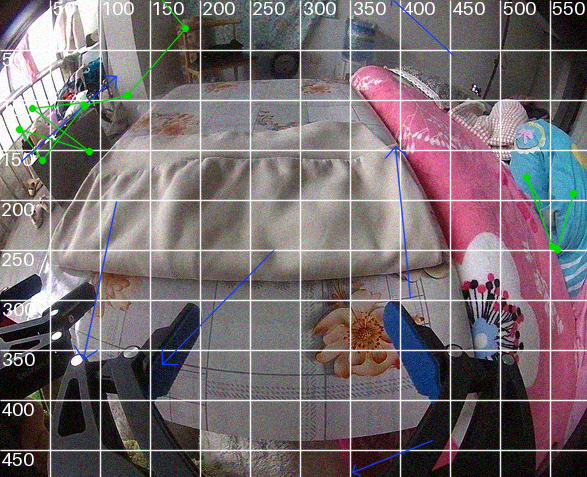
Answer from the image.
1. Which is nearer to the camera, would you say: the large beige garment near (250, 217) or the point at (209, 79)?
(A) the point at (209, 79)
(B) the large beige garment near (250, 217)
(B) the large beige garment near (250, 217)
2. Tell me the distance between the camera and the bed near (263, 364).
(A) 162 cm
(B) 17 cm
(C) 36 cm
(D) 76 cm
(B) 17 cm
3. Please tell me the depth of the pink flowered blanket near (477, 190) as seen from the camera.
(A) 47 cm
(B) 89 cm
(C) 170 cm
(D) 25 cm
(D) 25 cm
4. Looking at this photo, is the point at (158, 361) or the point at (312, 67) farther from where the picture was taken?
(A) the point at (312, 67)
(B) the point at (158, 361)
(A) the point at (312, 67)
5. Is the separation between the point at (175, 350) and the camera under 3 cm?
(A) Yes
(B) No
(B) No
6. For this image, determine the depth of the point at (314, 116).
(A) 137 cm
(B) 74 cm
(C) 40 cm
(C) 40 cm
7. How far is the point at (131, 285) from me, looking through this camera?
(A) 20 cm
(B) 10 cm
(A) 20 cm
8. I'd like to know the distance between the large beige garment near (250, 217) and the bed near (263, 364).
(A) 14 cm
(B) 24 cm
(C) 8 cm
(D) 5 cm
(A) 14 cm
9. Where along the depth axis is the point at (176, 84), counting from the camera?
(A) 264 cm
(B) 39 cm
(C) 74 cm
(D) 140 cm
(D) 140 cm
